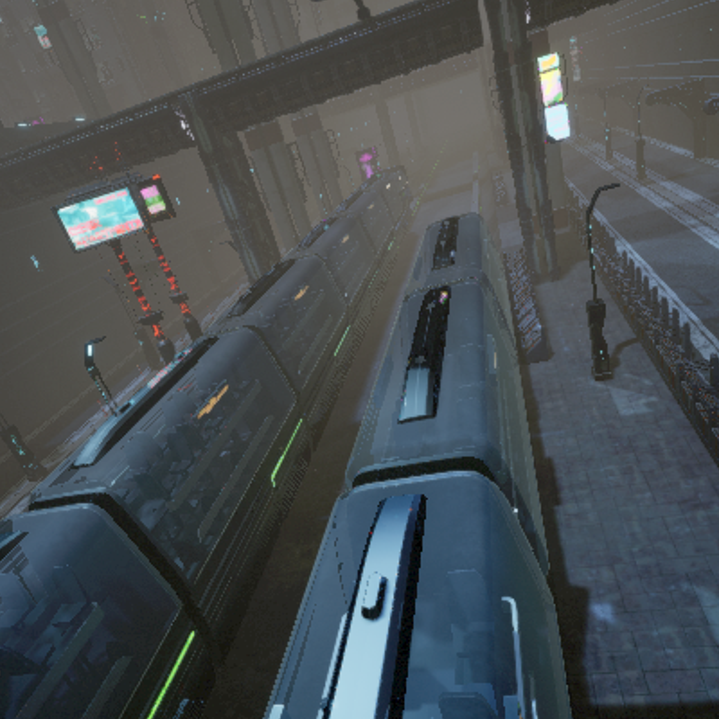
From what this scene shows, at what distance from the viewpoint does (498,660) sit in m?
8.26

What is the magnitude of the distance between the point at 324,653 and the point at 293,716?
1.57 m

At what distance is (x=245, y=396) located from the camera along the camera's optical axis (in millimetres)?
16575

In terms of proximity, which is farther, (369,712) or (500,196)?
(500,196)

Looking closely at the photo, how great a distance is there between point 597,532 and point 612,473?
2168 mm

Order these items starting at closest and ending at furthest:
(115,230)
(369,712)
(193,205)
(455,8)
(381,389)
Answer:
(369,712)
(381,389)
(115,230)
(455,8)
(193,205)

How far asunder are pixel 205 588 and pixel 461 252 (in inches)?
627

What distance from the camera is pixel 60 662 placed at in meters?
8.17

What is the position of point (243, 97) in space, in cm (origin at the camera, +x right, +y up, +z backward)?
(-490, 1093, -2619)

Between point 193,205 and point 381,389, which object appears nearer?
point 381,389

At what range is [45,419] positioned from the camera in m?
31.3

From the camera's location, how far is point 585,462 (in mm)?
14384

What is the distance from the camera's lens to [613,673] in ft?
29.5

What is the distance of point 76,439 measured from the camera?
89.0 ft

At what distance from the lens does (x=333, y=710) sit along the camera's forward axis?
4.17 metres

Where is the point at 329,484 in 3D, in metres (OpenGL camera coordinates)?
(-0.99, -4.28, -19.04)

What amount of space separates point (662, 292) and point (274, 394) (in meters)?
15.7

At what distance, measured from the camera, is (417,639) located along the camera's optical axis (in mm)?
7044

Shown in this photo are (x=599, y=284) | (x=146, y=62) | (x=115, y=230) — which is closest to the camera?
(x=115, y=230)

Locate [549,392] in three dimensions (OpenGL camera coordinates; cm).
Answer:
(606, -113, -1818)

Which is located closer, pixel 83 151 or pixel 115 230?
pixel 115 230

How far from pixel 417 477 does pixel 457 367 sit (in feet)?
23.3

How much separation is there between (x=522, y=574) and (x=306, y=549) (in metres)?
9.63
